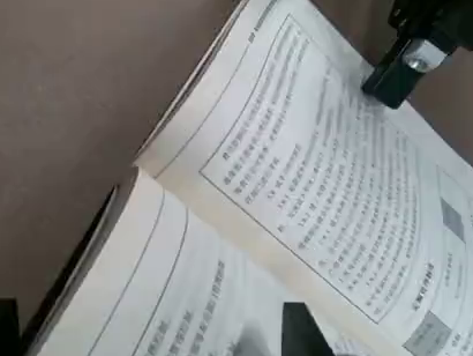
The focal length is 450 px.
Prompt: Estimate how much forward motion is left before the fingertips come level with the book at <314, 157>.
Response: 2.8 in

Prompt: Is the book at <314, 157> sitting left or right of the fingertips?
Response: right

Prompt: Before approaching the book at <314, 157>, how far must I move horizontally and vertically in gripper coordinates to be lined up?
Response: 2.9 in to the right and 1.8 in up

